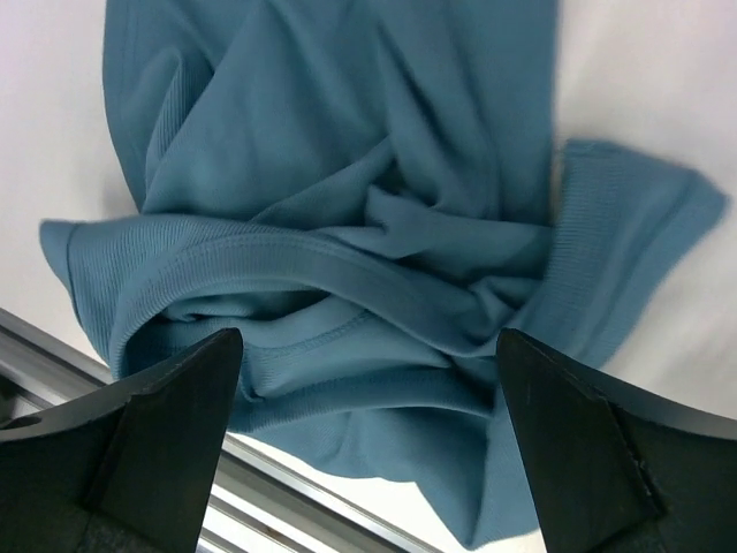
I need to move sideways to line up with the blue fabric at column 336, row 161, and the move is 1.4 cm left.
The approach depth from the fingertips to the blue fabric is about 8.7 cm.
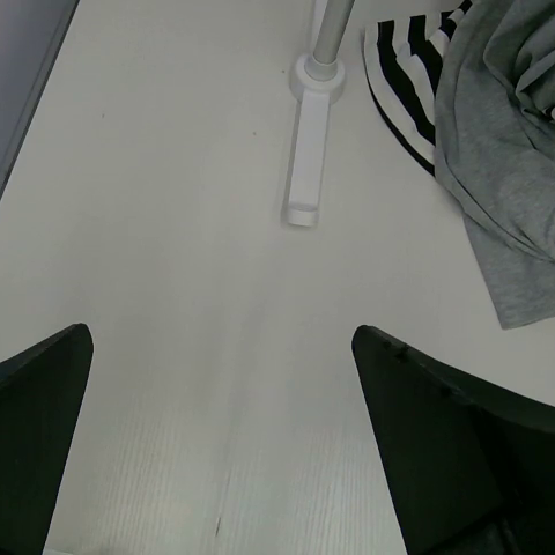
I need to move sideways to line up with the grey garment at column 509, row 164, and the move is 25.7 cm right.
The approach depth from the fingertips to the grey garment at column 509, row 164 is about 27.0 cm.
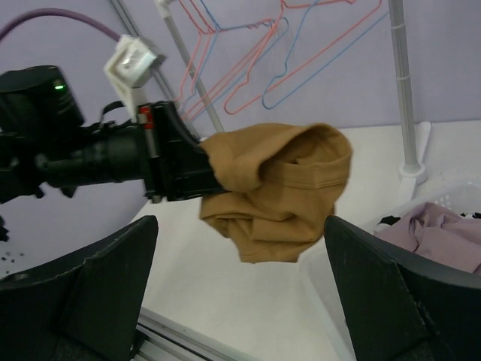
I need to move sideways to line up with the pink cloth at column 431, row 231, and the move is 26.5 cm right.
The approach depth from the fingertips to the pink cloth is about 12.9 cm.
